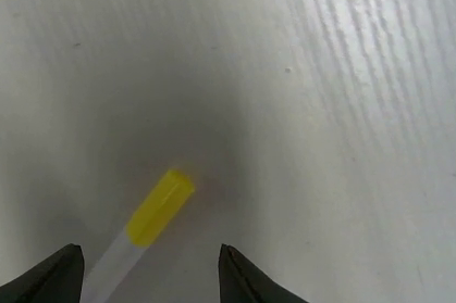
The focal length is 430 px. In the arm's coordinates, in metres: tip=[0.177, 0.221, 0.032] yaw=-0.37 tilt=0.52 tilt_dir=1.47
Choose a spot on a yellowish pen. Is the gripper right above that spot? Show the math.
Yellowish pen: pixel (173, 189)
Spot straight below the gripper: (158, 234)
Error right in the picture ≈ 0.006 m
Error up in the picture ≈ 0.018 m
Picture right, in the arm's axes = (cos(yaw), sin(yaw)) = (cos(-0.37), sin(-0.37)) = (0.932, -0.362)
Picture up, in the arm's axes = (-sin(yaw), cos(yaw)) = (0.362, 0.932)
Move = error right × picture right + error up × picture up = 0.006 × (0.932, -0.362) + 0.018 × (0.362, 0.932) = (0.012, 0.015) m
Target = tip + move = (0.177, 0.221) + (0.012, 0.015) = (0.189, 0.236) m
Distance to move = √(0.012² + 0.015²) = 0.019 m
Lined up (within 0.02 m)? 0.019 < 0.02, so yes
